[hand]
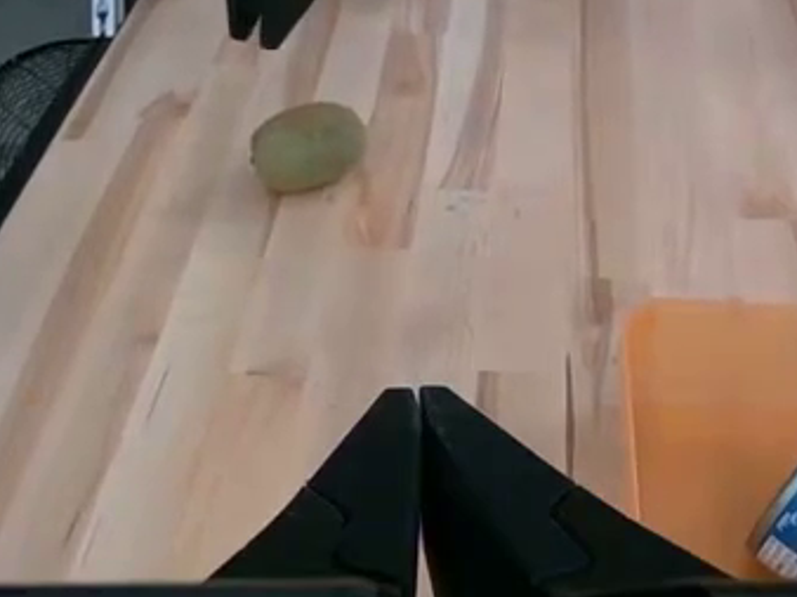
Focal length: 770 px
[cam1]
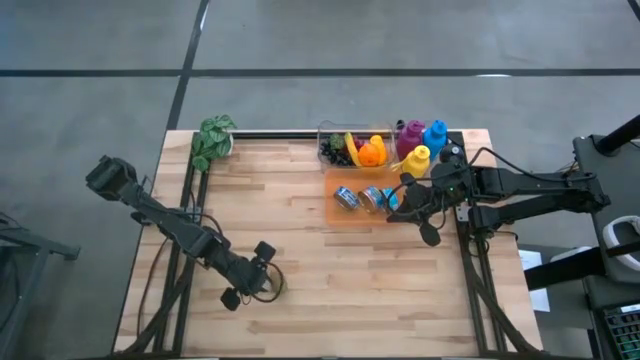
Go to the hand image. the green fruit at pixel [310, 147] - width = 5.2 cm
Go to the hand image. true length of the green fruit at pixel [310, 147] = 7.8 cm
